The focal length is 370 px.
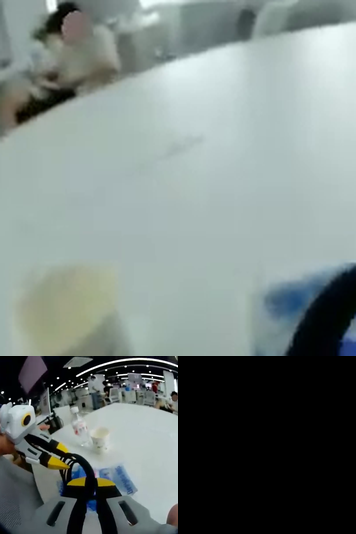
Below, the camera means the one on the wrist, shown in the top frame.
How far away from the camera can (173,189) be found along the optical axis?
448 millimetres

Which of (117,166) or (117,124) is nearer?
(117,166)

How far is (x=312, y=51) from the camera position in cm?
103.0

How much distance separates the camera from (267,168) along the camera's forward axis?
0.443 meters

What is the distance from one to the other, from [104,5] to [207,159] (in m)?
5.244

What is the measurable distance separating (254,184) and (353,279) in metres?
0.296

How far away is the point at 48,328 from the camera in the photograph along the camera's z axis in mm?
200

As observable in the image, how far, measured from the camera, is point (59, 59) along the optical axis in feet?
7.622

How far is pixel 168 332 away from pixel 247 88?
594mm

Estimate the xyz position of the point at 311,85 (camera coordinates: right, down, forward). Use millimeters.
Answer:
(258, -197, 721)

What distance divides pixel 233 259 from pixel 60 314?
163 mm

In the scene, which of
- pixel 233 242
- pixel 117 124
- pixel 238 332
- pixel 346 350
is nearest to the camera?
pixel 346 350

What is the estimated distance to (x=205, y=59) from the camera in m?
1.142

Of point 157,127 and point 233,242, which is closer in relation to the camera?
point 233,242

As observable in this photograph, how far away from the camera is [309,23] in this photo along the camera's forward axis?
8.448 feet

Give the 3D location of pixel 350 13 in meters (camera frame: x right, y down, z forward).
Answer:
(1.098, -1.236, 2.304)

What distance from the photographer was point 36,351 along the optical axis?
18.2 centimetres

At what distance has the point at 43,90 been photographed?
6.977 ft

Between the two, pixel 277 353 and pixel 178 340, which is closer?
pixel 277 353

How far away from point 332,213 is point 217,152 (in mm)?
209

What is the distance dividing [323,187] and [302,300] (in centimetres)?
18.5

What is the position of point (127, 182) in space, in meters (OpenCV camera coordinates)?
(-0.067, 0.004, 0.496)

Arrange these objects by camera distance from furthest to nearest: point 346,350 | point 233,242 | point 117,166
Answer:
point 117,166, point 233,242, point 346,350
